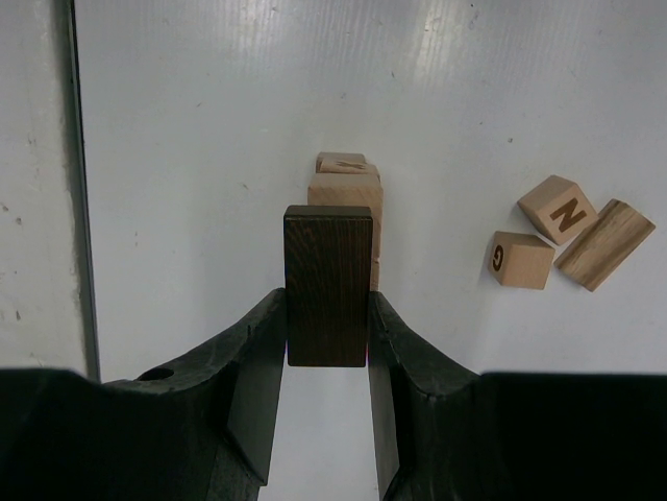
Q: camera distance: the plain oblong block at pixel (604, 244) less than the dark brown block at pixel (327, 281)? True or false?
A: false
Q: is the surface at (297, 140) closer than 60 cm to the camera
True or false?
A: true
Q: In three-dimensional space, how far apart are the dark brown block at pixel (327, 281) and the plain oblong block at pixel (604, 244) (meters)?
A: I get 0.228 m.
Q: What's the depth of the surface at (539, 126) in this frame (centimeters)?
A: Around 26.4 cm.
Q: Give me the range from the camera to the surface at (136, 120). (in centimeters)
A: Estimated at 26.6 cm.
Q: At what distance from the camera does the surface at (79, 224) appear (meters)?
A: Estimated at 0.289 m.
